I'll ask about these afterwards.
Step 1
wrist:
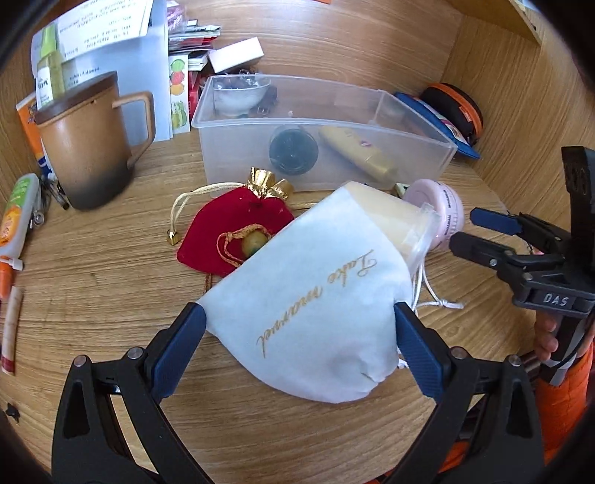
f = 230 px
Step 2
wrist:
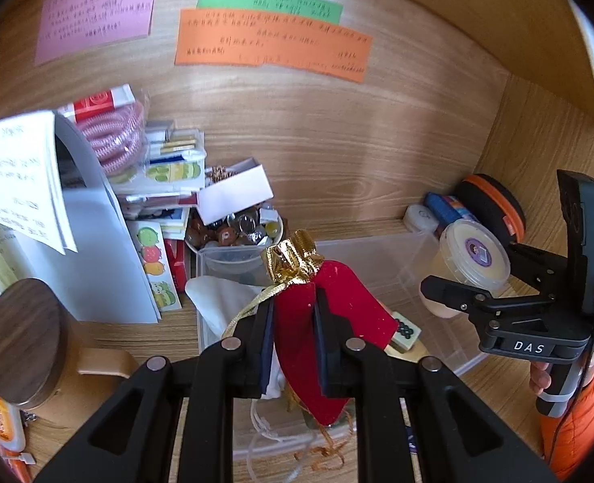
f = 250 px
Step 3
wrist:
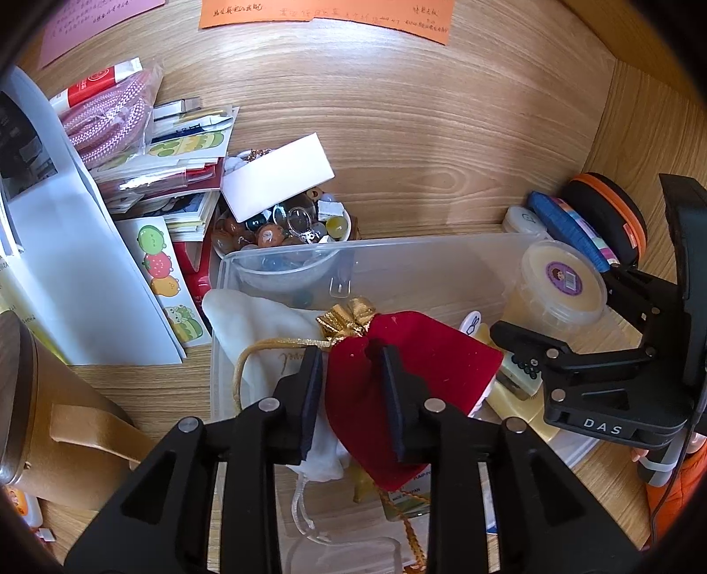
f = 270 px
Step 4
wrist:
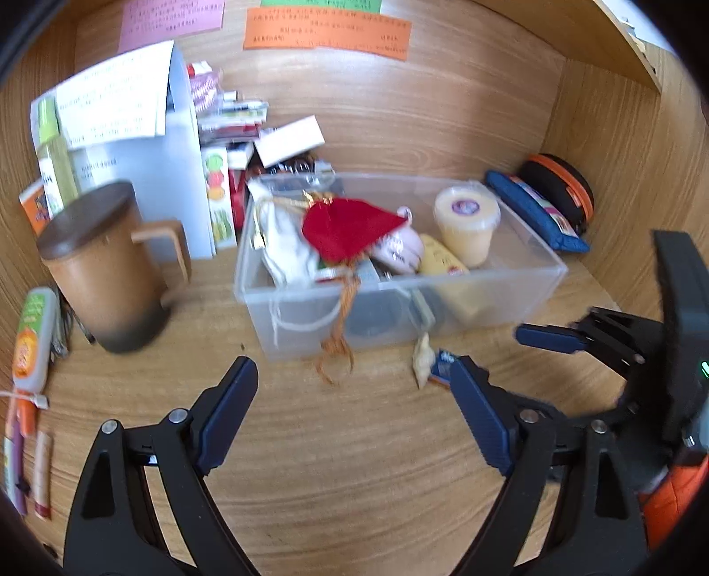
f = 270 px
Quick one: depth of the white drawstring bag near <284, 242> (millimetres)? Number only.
183
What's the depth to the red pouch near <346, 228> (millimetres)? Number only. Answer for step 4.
200
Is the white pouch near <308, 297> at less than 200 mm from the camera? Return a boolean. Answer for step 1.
True
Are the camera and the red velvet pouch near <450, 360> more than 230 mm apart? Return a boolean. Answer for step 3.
False
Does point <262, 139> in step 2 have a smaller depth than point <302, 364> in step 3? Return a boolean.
False
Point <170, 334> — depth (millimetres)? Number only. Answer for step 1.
75
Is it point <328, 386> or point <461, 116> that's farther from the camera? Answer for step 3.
point <461, 116>
